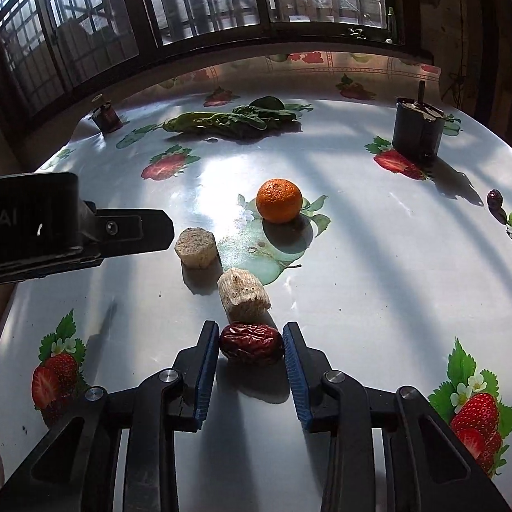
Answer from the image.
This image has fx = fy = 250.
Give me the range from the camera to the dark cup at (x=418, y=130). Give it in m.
0.187 metres
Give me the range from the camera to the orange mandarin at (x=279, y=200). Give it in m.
0.163 metres
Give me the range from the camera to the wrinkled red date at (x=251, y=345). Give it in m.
0.111 metres
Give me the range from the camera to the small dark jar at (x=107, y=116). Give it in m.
0.451 metres
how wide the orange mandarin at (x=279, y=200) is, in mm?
33 millimetres
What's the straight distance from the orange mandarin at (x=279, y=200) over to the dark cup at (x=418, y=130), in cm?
18.2 centimetres
